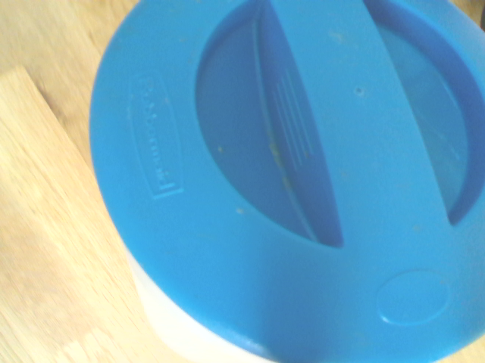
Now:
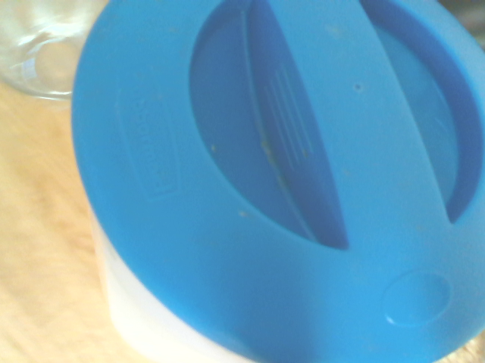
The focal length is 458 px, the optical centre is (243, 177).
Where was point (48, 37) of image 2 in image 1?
out of view
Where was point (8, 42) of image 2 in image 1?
out of view
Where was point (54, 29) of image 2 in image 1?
out of view
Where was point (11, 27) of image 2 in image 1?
out of view
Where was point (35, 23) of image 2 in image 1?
out of view
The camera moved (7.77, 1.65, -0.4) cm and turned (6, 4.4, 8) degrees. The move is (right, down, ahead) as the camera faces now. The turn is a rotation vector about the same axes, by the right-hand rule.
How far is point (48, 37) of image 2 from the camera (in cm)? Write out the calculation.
Same point in image 1: out of view, so can't triangulate
Depth ≈ 35.9 cm
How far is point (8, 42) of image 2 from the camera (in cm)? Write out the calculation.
Same point in image 1: out of view, so can't triangulate
Depth ≈ 34.9 cm
